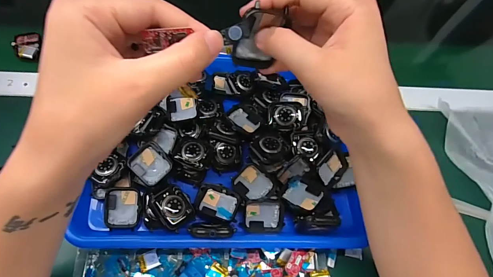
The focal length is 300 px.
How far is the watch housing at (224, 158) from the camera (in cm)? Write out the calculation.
Edges: (224, 141), (224, 172)
Real span ~ 3.6 cm
Span in the image = 172 - 141 = 31 px
Distance = focal length * real span / span in the image = 300 * 3.6 / 31 = 34.8 cm
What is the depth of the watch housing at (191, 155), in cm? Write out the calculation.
Edges: (172, 153), (209, 153)
Real span ~ 4.1 cm
Span in the image = 209 - 172 = 37 px
Distance = focal length * real span / span in the image = 300 * 4.1 / 37 = 33.2 cm
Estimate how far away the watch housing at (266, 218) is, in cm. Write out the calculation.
Edges: (244, 216), (283, 216)
Real span ~ 4.2 cm
Span in the image = 283 - 244 = 39 px
Distance = focal length * real span / span in the image = 300 * 4.2 / 39 = 32.3 cm
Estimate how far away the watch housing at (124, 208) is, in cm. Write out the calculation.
Edges: (121, 188), (121, 229)
Real span ~ 4.4 cm
Span in the image = 229 - 188 = 41 px
Distance = focal length * real span / span in the image = 300 * 4.4 / 41 = 32.2 cm
